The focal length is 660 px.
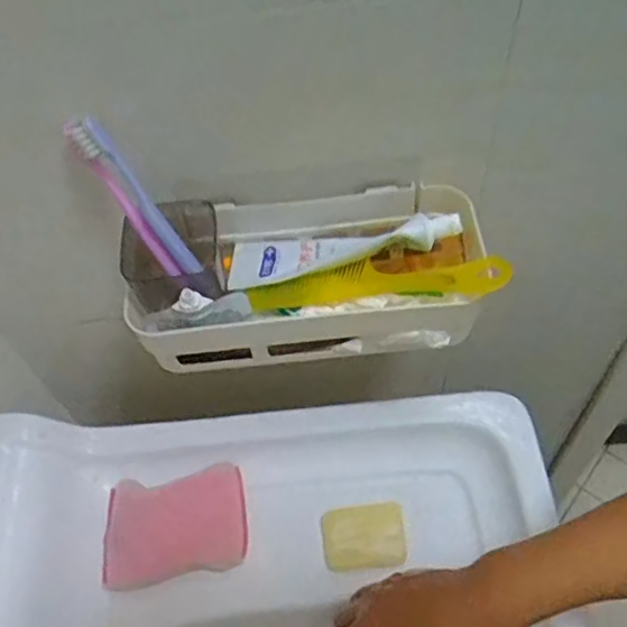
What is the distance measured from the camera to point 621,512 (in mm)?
404

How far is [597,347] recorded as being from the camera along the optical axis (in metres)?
0.78

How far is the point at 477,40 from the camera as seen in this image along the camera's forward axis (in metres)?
0.41

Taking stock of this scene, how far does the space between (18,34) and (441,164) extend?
0.30m

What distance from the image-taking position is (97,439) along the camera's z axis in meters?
0.60

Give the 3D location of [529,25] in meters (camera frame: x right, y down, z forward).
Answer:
(0.137, -0.183, 0.407)

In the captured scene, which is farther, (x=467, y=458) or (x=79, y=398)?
(x=79, y=398)

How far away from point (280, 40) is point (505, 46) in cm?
14.6

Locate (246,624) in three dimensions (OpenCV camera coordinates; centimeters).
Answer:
(-5.5, 25.3, 55.4)

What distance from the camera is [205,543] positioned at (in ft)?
1.88

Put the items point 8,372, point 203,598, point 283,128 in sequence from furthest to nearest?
point 8,372
point 203,598
point 283,128

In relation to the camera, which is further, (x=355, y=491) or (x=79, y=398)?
(x=79, y=398)

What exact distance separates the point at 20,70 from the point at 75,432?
1.036ft

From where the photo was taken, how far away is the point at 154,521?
0.57 m

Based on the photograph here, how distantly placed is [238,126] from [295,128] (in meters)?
0.04

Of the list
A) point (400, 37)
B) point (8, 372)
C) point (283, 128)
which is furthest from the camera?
point (8, 372)

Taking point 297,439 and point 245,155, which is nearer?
point 245,155

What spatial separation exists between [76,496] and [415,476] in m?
0.29

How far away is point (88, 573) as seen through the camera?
0.55 meters

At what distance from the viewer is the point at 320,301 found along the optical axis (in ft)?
1.57

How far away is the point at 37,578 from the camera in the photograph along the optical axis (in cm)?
53.5

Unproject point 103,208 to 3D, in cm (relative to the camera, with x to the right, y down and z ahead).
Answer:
(-15.7, -7.9, 49.2)

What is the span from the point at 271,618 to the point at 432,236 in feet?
1.11
